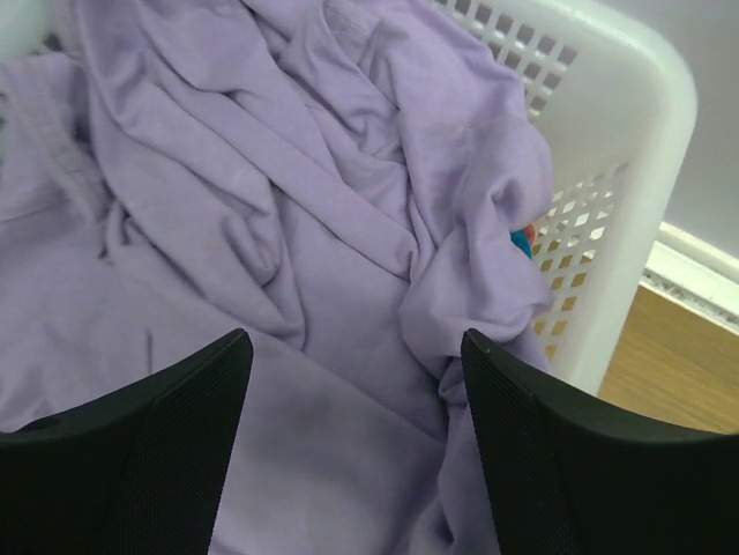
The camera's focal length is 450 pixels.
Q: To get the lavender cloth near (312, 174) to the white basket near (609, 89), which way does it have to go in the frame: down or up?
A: Up
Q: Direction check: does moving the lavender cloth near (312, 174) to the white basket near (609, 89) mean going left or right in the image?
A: Right
